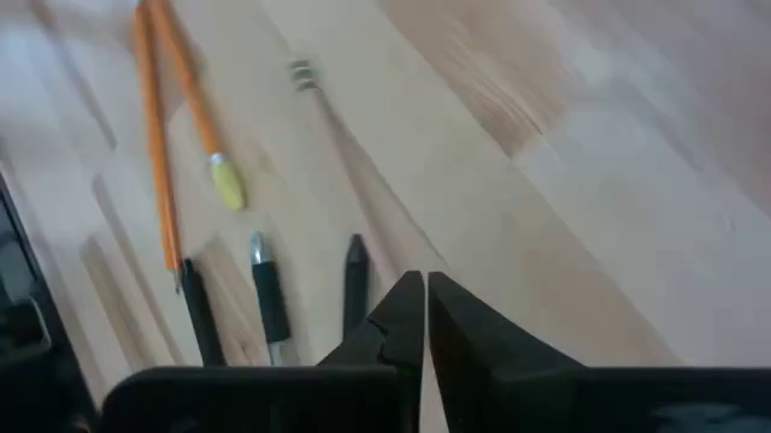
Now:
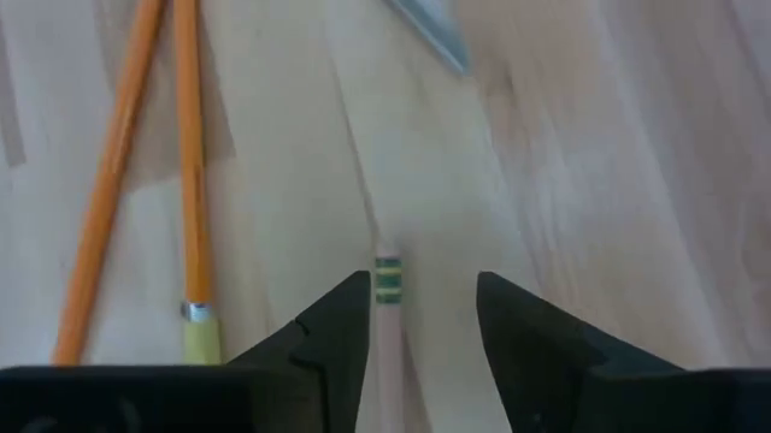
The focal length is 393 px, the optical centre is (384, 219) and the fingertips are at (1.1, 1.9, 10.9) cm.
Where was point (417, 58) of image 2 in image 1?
out of view
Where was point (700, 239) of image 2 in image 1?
out of view
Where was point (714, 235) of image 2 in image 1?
out of view
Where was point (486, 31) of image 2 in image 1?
out of view
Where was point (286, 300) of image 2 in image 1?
[263, 133]
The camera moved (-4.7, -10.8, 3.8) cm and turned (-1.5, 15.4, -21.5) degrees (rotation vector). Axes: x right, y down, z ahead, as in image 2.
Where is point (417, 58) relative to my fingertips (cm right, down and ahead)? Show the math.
In image 1: out of view, so can't triangulate
Estimated depth: about 13.2 cm
Right of the camera = (x - centre x) * depth / focal length = (417 - 384) * 13.2 / 393 = 1.1 cm
Down from the camera = (y - centre y) * depth / focal length = (58 - 219) * 13.2 / 393 = -5.4 cm
Offset = (right, down, depth) - fingertips = (1.1, -5.4, 13.2) - (1.1, 1.9, 10.9) = (0.0, -7.3, 2.3) cm
Between the fingers? no
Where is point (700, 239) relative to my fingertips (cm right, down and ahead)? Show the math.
In image 1: out of view, so can't triangulate
Estimated depth: about 11.3 cm
Right of the camera = (x - centre x) * depth / focal length = (700 - 384) * 11.3 / 393 = 9.1 cm
Down from the camera = (y - centre y) * depth / focal length = (239 - 219) * 11.3 / 393 = 0.6 cm
Offset = (right, down, depth) - fingertips = (9.1, 0.6, 11.3) - (1.1, 1.9, 10.9) = (8.0, -1.3, 0.4) cm
Between the fingers? no
